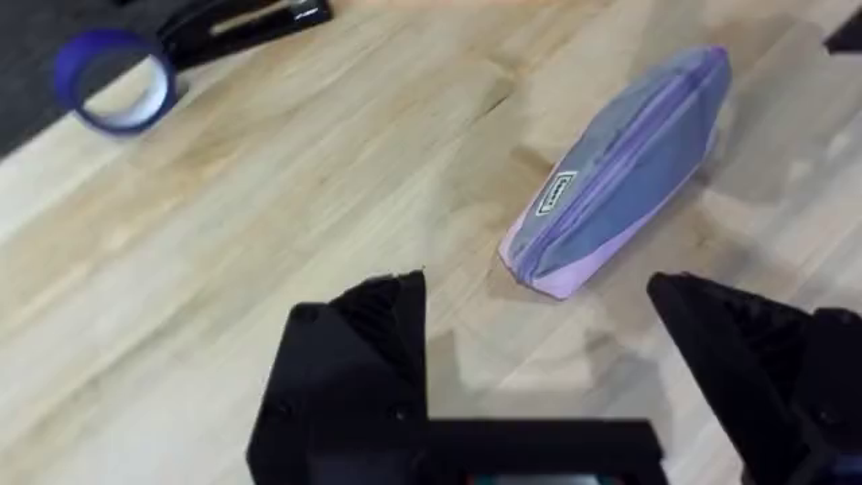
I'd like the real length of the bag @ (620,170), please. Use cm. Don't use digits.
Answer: twenty-two centimetres
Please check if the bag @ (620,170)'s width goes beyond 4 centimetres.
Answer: yes
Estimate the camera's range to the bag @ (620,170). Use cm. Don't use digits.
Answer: thirty-two centimetres
